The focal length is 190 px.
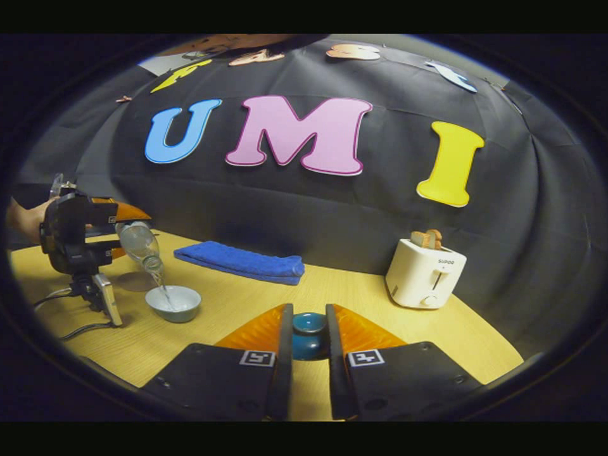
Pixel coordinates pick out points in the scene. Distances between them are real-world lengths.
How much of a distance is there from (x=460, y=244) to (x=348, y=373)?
61.9cm

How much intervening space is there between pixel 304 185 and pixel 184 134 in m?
0.499

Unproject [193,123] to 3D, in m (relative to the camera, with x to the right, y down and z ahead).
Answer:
(-0.385, -0.430, 0.466)

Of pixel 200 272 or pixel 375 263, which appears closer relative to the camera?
pixel 200 272

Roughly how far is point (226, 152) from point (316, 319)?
555mm

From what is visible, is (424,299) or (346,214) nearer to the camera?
(424,299)

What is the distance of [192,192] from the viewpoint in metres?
0.556

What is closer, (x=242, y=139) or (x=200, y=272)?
(x=200, y=272)

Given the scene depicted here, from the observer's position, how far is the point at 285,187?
1.651 feet

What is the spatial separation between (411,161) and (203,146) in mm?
619

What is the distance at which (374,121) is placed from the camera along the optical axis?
0.406 m

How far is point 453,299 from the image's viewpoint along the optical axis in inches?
14.66

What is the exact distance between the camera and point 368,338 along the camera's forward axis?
3.25 inches

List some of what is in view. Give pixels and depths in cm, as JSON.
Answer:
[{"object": "white toaster", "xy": [425, 272], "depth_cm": 31.2}, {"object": "teacup lid", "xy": [308, 336], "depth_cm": 10.4}]

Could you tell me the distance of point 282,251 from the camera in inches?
22.36

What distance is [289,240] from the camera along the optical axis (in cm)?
55.1

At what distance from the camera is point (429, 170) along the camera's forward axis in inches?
16.36

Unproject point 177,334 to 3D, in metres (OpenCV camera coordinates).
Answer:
(-0.172, 0.153, 0.167)
